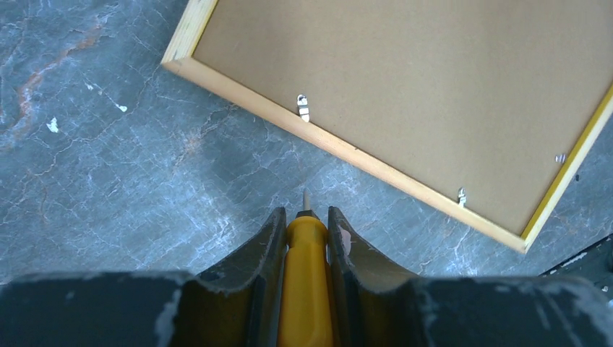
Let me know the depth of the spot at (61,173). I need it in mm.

234 mm

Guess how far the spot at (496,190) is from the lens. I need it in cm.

35.2 cm

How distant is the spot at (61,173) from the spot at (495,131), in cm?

39.9 cm

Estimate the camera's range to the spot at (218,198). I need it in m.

0.273 m

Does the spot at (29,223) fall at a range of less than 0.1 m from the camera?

no

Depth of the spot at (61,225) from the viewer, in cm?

24.2 cm

